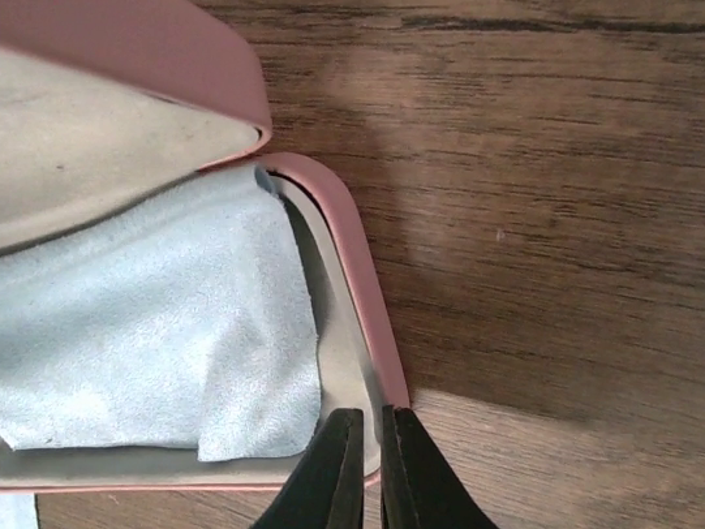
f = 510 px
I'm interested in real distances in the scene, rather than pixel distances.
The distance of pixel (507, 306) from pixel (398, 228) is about 2.6 centimeters.
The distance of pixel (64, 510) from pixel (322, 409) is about 11.2 centimeters.
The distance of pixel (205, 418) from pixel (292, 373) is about 2.6 centimeters.
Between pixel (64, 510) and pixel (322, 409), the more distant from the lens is pixel (64, 510).
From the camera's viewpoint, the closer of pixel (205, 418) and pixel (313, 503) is pixel (313, 503).
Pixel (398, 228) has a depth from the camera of 10.0 centimeters.
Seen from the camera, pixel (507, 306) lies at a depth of 9.7 centimeters.
